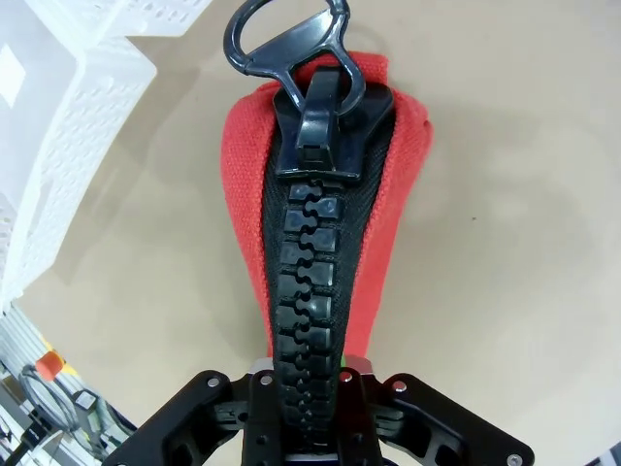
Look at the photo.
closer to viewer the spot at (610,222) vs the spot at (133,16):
the spot at (133,16)
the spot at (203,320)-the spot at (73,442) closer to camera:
the spot at (203,320)
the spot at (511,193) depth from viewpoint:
166 mm
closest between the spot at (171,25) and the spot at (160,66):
the spot at (171,25)
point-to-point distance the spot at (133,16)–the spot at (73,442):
986 mm
